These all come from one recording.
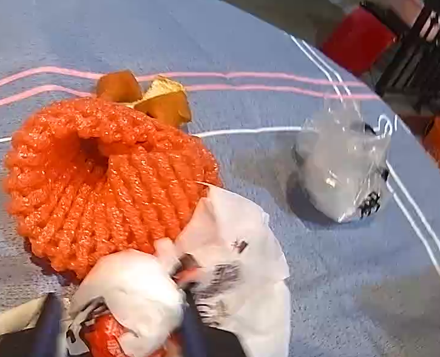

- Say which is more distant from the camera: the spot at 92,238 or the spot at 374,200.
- the spot at 374,200
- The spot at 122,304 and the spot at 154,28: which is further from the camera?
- the spot at 154,28
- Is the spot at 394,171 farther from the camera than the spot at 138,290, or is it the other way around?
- the spot at 394,171
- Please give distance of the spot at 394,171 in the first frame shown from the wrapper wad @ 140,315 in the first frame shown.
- 0.236 metres
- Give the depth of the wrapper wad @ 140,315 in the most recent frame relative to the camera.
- 0.111 metres
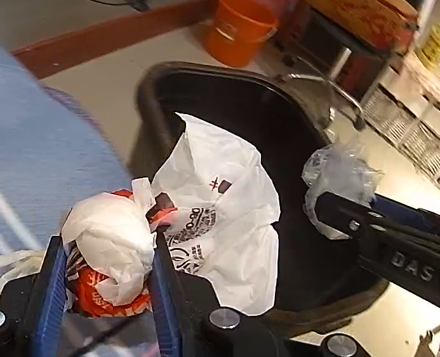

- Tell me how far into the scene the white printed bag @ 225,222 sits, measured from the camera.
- 0.143 metres
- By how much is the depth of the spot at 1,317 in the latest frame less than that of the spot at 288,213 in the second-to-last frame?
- 0.135 metres
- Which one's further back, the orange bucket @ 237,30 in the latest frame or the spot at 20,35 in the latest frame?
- the orange bucket @ 237,30 in the latest frame
